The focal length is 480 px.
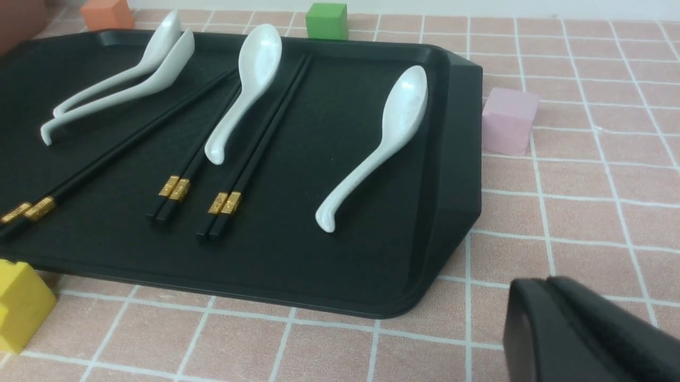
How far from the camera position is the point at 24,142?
0.398m

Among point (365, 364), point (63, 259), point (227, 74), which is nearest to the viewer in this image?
point (365, 364)

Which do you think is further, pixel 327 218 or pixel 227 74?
pixel 227 74

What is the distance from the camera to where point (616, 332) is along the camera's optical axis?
0.095 meters

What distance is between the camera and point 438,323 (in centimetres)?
26.7

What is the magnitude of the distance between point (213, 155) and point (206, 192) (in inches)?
1.30

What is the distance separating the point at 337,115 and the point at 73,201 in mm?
213

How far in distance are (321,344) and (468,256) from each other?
0.107 metres

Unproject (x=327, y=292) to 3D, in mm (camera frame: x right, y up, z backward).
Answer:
(-7, -57, -282)

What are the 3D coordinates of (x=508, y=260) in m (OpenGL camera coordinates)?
(0.104, -0.040, -0.297)

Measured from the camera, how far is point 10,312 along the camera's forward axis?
0.257 meters

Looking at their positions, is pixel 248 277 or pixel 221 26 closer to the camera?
pixel 248 277

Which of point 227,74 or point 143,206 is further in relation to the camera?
point 227,74

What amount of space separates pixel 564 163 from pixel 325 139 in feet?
0.598

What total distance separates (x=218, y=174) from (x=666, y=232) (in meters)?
0.307

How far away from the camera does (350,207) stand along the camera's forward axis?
332mm

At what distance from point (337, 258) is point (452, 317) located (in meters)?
0.077

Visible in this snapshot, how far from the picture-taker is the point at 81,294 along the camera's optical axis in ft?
0.952

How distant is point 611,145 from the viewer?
37.5cm

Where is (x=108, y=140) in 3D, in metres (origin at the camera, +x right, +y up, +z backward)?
(-0.190, 0.045, -0.396)

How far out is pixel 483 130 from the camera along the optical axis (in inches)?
14.37

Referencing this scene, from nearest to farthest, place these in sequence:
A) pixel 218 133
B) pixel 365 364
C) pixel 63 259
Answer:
pixel 365 364
pixel 63 259
pixel 218 133

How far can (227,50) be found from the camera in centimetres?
50.0
